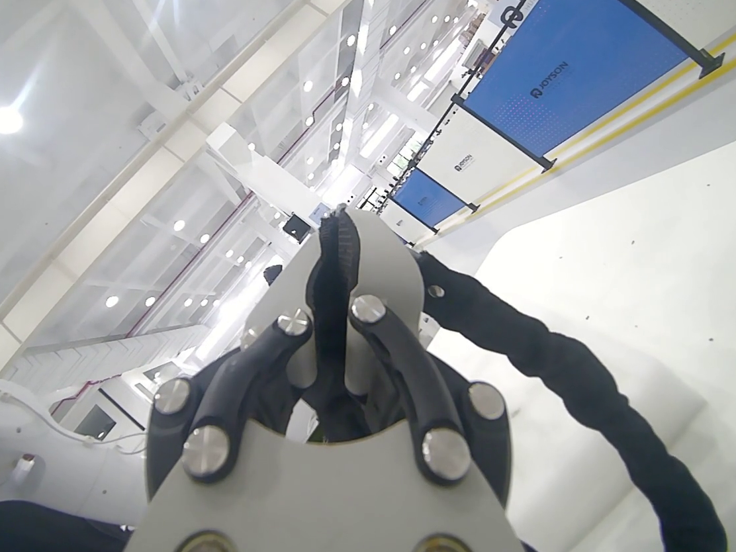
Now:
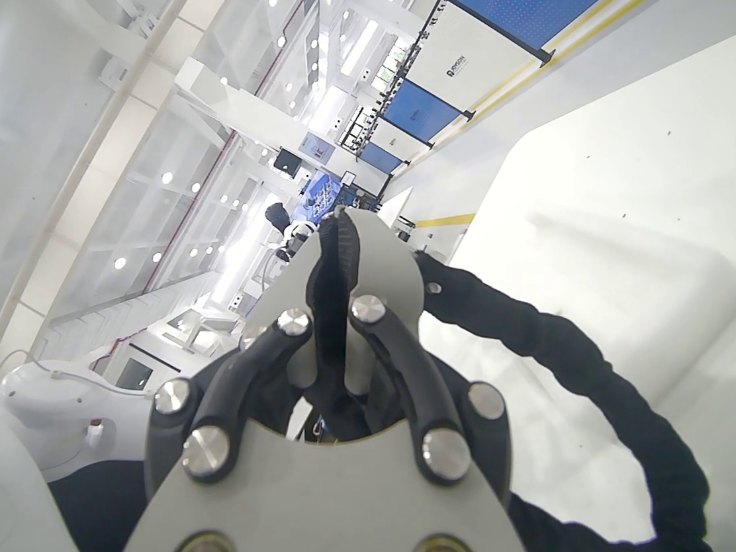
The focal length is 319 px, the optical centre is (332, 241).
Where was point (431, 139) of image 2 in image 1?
[437, 226]
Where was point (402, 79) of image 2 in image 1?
[414, 167]
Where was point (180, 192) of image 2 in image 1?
[188, 240]
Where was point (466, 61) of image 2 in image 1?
[473, 159]
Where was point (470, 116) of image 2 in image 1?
[474, 208]
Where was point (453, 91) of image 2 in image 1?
[459, 184]
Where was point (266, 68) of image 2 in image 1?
[292, 141]
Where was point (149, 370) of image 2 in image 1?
[112, 422]
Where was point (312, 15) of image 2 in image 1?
[341, 103]
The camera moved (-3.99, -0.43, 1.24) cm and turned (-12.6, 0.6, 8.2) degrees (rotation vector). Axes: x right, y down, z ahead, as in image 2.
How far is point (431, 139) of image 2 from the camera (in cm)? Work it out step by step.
Match in image 1: (437, 226)
Lens distortion: small
Corrected for the turn = (437, 226) rotated by (12.6, -0.6, -8.2) degrees = (429, 139)
Shift in x = 429 - 431 = -2 px, too small to triangulate
Depth by eye ≈ 469.7 cm
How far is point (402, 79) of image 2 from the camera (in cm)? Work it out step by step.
Match in image 1: (414, 167)
Lens distortion: small
Corrected for the turn = (414, 167) rotated by (12.6, -0.6, -8.2) degrees = (400, 76)
Shift in y = 76 - 79 = -3 px, too small to triangulate
Depth by eye ≈ 375.8 cm
